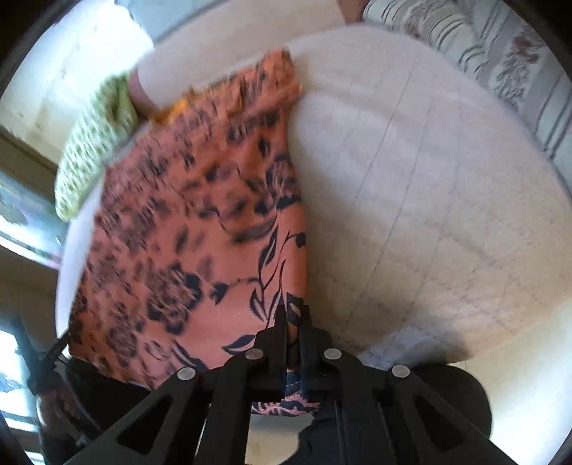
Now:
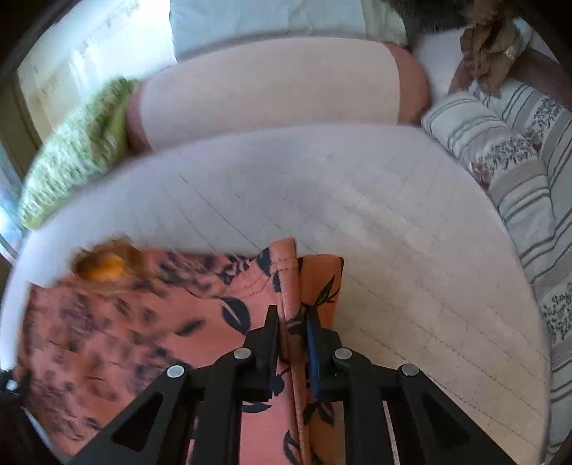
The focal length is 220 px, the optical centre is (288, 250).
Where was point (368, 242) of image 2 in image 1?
[327, 80]
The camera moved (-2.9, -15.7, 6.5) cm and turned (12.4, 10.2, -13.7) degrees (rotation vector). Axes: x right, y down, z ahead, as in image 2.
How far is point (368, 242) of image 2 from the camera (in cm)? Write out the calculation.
Match in image 1: (327, 80)
Lens distortion: too large to triangulate
Depth ~ 22.3 cm
